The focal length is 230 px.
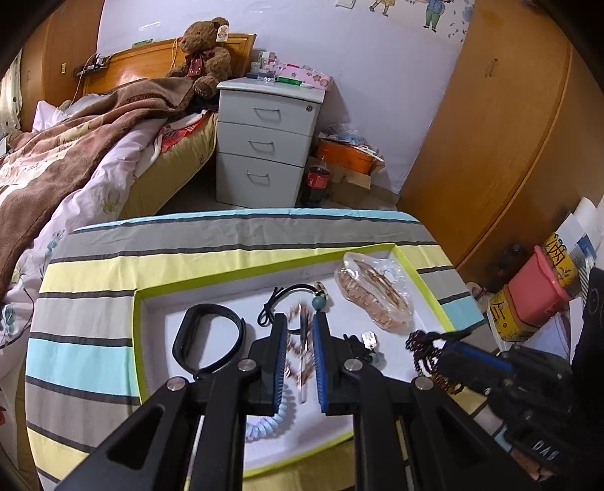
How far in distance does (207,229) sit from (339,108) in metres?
1.171

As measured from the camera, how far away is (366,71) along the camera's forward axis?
2.891ft

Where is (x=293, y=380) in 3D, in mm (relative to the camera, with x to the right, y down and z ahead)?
(-4, 96, 168)

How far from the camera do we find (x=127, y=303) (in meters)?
0.174

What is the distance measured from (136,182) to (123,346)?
1.792 ft

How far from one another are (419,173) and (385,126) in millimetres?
329

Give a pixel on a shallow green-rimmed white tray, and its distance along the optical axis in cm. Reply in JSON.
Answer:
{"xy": [149, 295], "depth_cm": 16.3}

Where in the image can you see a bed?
(76, 159)

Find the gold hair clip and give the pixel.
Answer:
[302,351]

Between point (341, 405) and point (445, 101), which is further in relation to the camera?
point (445, 101)

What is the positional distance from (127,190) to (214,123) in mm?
522

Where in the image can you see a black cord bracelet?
(291, 298)

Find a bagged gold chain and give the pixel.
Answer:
(374,293)

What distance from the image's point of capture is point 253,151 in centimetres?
85.7

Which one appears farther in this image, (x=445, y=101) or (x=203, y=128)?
(x=445, y=101)

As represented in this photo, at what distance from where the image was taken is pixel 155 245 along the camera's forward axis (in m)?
0.225

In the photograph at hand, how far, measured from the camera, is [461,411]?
4.7 centimetres

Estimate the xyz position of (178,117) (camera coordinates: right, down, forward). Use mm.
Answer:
(-469, -558, 693)

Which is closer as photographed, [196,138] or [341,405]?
[341,405]

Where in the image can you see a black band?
(208,340)

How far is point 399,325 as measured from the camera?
0.202 meters

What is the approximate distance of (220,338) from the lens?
0.586ft

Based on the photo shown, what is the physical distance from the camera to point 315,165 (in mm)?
1023
